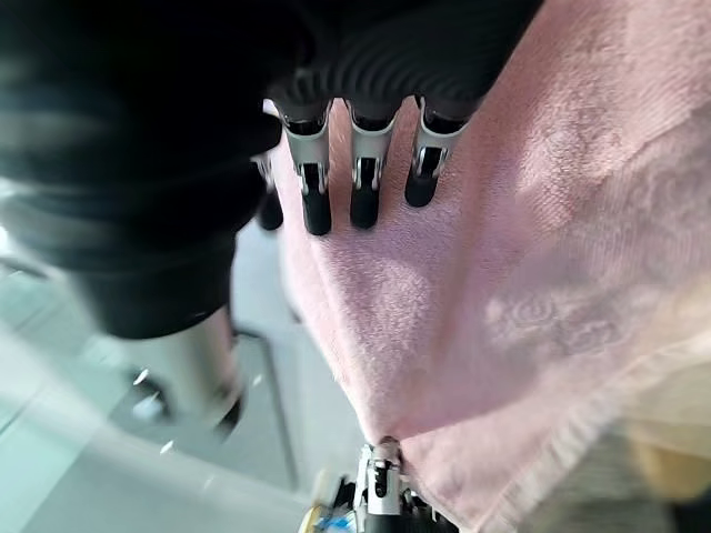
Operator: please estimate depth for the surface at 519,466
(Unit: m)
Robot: 0.209 metres
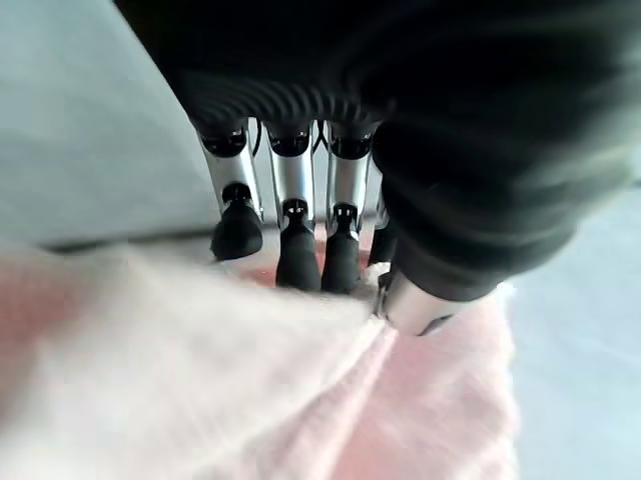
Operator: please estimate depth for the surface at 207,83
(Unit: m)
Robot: 0.072 metres
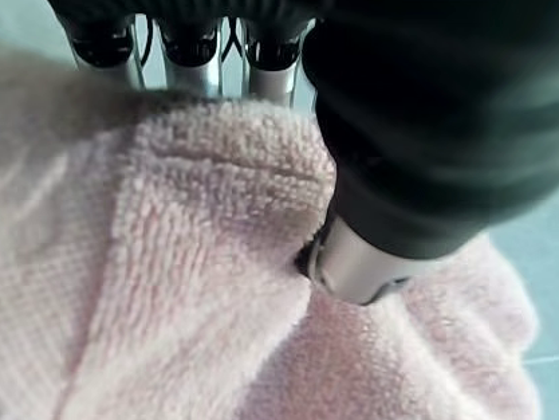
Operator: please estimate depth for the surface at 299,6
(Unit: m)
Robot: 0.065 metres
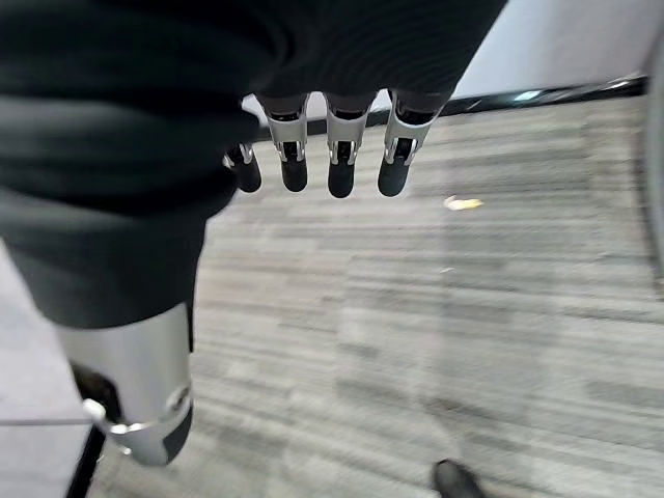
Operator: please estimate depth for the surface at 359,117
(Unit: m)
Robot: 0.148 metres
